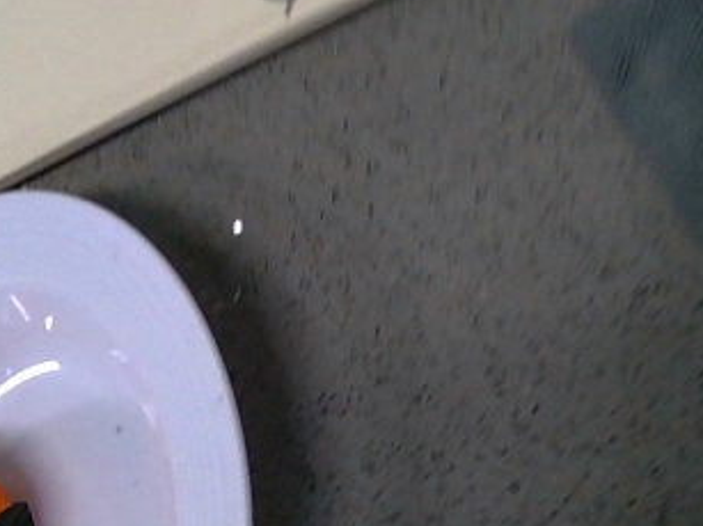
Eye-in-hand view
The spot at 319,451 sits 9.9 inches from the camera.
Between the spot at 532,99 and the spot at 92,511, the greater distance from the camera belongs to the spot at 92,511.
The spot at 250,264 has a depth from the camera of 11.1 inches.
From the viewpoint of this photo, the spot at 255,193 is 11.3 inches away.
